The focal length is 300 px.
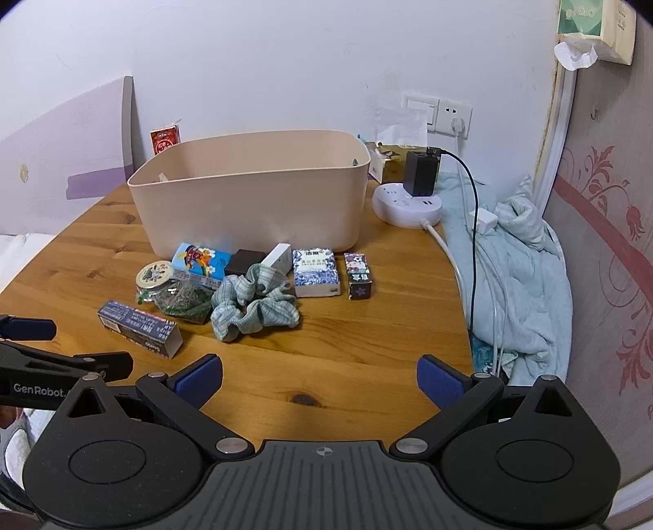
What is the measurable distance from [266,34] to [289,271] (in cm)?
64.0

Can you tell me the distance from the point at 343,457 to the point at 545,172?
2.879ft

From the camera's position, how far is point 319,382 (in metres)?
0.248

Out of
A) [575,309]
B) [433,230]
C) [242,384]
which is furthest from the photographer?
[575,309]

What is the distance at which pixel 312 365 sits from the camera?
260mm

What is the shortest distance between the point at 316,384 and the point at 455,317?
16.7cm

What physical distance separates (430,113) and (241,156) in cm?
47.4

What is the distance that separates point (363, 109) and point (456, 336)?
0.610 metres

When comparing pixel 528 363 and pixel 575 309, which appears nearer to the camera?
pixel 528 363

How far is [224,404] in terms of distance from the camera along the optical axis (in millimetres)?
227

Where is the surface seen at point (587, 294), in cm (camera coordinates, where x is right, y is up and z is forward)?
(54.6, -1.7, 46.0)

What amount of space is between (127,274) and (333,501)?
0.412 m

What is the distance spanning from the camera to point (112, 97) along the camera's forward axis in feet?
2.034

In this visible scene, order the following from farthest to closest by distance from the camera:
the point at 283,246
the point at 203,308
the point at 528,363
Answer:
the point at 528,363 → the point at 283,246 → the point at 203,308

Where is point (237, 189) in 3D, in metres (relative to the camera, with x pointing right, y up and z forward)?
(-0.092, 0.102, 0.299)

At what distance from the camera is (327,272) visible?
1.059 ft

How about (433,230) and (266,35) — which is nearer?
(433,230)

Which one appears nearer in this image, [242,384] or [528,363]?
[242,384]

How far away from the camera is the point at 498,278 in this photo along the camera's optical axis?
48.3 cm

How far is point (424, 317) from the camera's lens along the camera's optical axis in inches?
12.04

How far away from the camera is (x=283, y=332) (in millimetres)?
288

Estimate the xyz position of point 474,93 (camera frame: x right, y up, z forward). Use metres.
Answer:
(0.363, 0.472, 0.567)

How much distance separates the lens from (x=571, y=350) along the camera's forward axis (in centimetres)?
48.8
